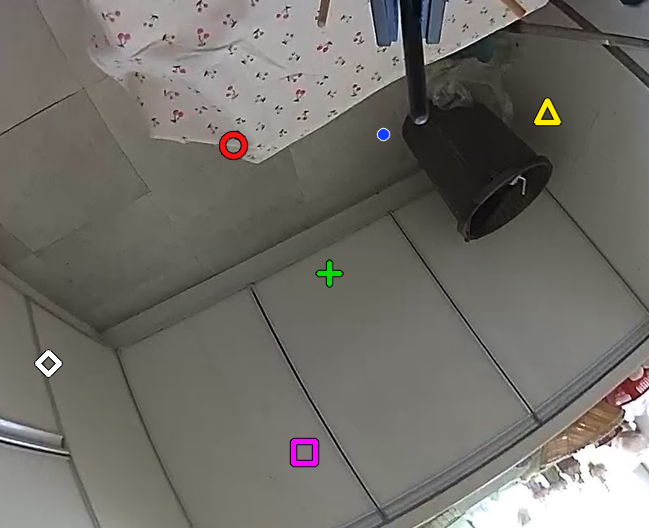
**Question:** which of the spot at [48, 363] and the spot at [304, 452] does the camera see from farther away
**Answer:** That would be the spot at [304, 452].

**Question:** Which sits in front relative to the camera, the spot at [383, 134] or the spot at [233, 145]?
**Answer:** I'd say the spot at [233, 145].

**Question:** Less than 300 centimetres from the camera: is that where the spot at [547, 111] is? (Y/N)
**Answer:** Y

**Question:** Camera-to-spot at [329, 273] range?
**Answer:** 127 centimetres or so.

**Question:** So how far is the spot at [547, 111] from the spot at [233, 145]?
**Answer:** It comes to 84 centimetres.

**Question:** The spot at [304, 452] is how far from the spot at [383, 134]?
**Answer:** Around 76 centimetres, point to point.

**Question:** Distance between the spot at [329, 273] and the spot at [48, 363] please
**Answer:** Roughly 70 centimetres in a straight line.

